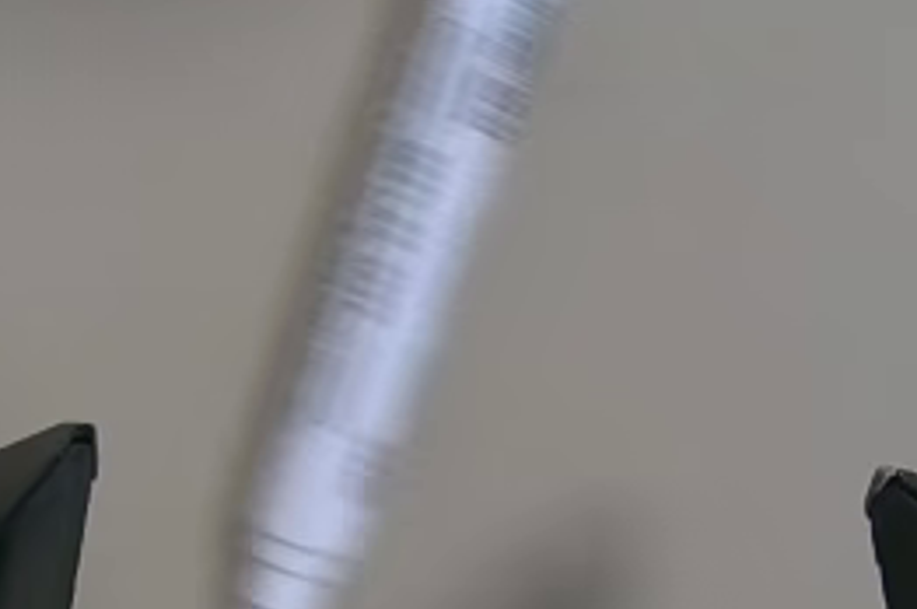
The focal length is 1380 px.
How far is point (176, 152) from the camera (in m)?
0.174
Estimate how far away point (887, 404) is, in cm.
15.7
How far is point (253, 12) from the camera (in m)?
0.170
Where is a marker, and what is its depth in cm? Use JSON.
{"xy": [418, 211], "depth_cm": 16.5}
